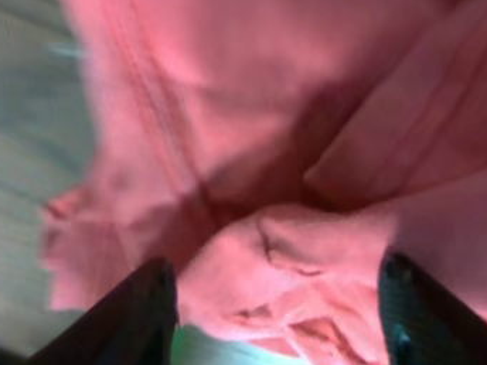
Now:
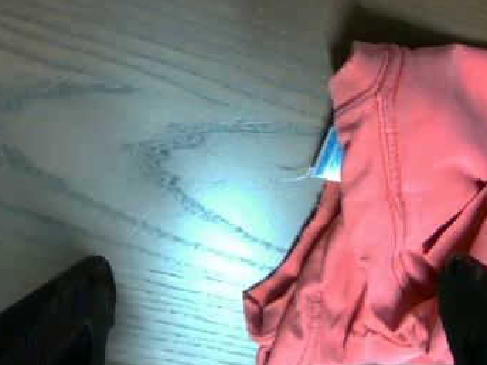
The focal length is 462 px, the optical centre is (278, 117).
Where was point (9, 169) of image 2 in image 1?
[52, 166]
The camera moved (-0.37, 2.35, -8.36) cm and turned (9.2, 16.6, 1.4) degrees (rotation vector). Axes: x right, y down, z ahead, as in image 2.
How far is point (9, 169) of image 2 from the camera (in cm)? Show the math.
In image 1: (52, 166)
Lens distortion: small
With the camera's turn undone = (52, 166) rotated by (-9.2, -16.6, -1.4) degrees = (-159, 273)
Disparity in x = -159 − 9 = -168 px
Pixels from centre = -159 − 278 = -437 px
Depth = (focal length × move right − pixels from centre × move ahead) / disparity = (462 × (-0.37) − (-437) × (-8.36)) / (-168) = (-170.94 − 3653.32) / (-168) = -3824.26 / (-168) = 22.8 cm
